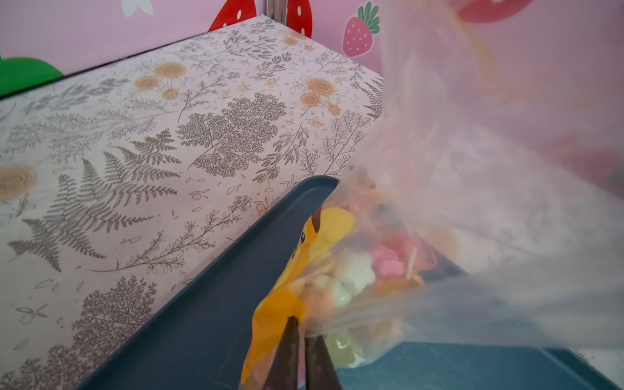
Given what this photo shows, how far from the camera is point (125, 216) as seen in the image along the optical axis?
0.623ft

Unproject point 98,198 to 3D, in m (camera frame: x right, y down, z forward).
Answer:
(-0.184, -0.003, 0.195)

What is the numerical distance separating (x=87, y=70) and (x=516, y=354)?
0.555m

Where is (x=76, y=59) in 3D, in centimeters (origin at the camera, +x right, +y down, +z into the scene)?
(-30.4, -17.9, 29.1)

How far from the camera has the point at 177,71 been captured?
12.05 inches

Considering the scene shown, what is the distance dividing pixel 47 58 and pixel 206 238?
0.315m

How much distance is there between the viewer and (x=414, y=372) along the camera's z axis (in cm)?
15.0

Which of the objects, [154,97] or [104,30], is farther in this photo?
[104,30]

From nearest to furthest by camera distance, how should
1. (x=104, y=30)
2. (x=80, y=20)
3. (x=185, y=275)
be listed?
1. (x=185, y=275)
2. (x=80, y=20)
3. (x=104, y=30)

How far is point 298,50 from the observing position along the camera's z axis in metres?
0.385

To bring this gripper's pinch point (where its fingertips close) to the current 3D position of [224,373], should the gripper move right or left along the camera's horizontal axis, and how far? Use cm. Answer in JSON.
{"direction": "left", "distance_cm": 5.1}

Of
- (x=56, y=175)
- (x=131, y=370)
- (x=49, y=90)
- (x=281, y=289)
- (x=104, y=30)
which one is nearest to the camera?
(x=281, y=289)

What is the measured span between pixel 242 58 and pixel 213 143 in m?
0.180

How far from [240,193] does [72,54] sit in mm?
304

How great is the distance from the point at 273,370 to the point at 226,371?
0.327ft

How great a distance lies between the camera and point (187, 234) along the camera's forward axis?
189 millimetres

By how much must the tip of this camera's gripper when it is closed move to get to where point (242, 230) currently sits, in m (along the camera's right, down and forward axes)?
(-0.056, -0.026, 0.102)

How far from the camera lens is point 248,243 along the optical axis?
0.188 m

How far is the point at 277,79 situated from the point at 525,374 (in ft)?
1.289

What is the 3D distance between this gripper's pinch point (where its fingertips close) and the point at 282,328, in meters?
0.010

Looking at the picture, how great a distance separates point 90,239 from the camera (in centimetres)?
17.7

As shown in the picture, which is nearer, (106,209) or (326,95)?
(106,209)

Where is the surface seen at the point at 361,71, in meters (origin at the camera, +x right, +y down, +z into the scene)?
(0.098, -0.210, 0.374)

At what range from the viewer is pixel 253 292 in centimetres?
16.7

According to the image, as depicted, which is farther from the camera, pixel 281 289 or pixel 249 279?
pixel 249 279

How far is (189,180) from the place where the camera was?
21.7 cm

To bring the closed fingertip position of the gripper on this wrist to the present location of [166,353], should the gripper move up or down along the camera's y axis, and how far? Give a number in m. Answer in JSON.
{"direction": "down", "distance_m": 0.043}
